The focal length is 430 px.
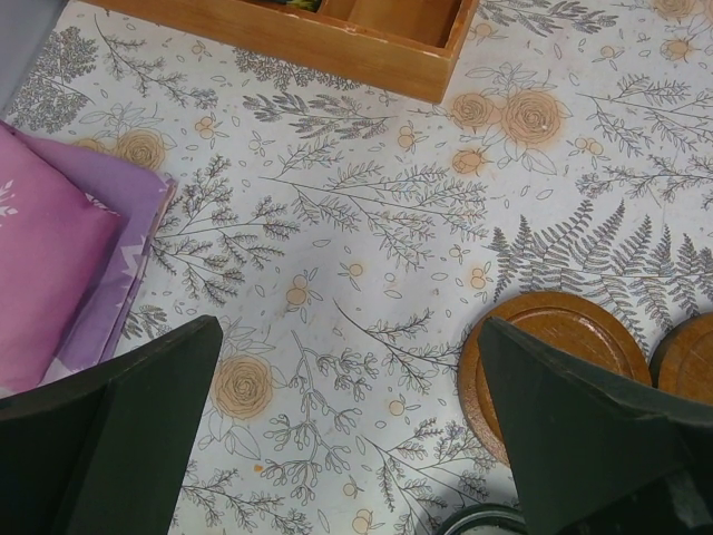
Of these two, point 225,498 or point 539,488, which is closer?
point 539,488

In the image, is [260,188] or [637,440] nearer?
[637,440]

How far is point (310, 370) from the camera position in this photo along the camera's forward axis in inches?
10.62

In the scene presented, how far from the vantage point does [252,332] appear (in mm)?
277

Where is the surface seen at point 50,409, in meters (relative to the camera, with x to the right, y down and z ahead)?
(-0.052, 0.023, 0.072)

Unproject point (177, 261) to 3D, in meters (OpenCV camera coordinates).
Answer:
(-0.122, -0.008, 0.289)

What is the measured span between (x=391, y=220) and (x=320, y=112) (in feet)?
0.31

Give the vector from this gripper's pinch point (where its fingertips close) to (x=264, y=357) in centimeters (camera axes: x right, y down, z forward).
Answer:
(-5.6, 3.4, 12.4)

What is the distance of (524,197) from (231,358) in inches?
8.55

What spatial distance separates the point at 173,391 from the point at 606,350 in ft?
0.79

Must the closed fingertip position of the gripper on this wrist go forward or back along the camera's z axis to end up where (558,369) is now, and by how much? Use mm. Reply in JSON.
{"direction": "back", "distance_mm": 53}

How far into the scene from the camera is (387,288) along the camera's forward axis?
0.913ft

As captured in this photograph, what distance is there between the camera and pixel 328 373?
26.9 cm

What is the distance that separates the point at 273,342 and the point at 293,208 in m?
0.09

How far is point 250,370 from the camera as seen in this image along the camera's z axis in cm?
27.2

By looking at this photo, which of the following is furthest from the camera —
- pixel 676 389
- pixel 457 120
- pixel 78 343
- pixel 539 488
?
pixel 457 120

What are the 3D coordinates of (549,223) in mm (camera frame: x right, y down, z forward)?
(124, -33, 282)

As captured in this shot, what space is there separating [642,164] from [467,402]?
0.650ft

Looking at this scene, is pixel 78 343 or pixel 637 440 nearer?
pixel 637 440

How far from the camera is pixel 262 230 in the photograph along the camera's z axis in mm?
291

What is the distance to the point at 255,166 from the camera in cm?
30.1

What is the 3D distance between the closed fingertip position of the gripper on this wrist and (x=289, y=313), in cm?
13.5

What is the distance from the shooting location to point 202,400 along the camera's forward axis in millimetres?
134

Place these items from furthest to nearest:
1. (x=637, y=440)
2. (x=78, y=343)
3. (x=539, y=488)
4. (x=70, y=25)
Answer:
(x=70, y=25), (x=78, y=343), (x=539, y=488), (x=637, y=440)

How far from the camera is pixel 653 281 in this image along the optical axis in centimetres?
27.0

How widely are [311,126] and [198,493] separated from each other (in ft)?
0.82

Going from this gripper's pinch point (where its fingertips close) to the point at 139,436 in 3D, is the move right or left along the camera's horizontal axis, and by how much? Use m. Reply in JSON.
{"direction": "left", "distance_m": 0.045}
